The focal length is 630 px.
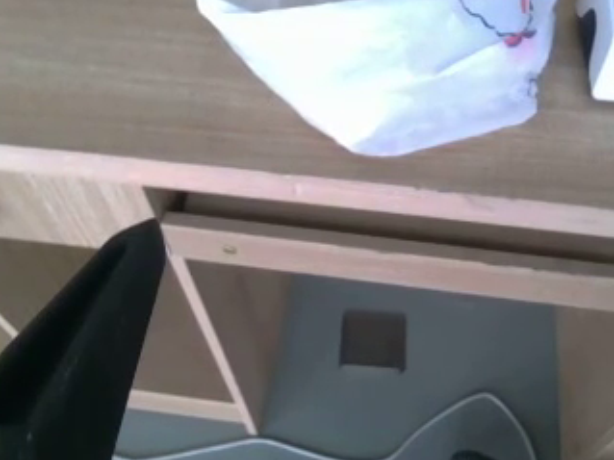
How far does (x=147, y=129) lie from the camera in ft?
1.505

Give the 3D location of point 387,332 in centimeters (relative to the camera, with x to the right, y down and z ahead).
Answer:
(14.8, 18.5, 112.1)

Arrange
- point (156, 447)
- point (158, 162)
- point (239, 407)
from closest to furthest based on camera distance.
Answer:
point (158, 162)
point (239, 407)
point (156, 447)

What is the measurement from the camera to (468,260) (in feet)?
1.651

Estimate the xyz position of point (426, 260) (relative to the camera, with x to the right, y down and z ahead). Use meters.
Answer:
(0.099, 0.026, 0.512)

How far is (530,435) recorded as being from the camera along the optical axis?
998mm

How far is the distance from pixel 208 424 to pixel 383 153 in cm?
76.2

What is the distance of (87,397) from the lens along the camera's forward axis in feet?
0.318

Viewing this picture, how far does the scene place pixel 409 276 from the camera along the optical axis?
0.536 meters

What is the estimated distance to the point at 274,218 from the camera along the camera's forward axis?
1.765 ft

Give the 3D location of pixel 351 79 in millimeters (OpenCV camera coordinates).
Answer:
(28, -90, 390)

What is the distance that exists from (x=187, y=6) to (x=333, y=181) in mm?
221

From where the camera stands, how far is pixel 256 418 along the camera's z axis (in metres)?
1.007

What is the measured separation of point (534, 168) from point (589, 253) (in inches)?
4.78

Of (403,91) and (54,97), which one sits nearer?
(403,91)

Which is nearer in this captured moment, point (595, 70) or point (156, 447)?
point (595, 70)

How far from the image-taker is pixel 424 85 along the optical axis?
1.317 feet

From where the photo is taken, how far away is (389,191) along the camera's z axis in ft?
1.387

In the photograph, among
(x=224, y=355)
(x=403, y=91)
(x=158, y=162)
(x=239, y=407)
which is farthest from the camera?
(x=239, y=407)

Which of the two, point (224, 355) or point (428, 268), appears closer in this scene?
point (428, 268)

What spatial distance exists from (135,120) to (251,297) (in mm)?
465

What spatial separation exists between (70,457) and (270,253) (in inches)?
17.74

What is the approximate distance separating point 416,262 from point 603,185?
159 mm
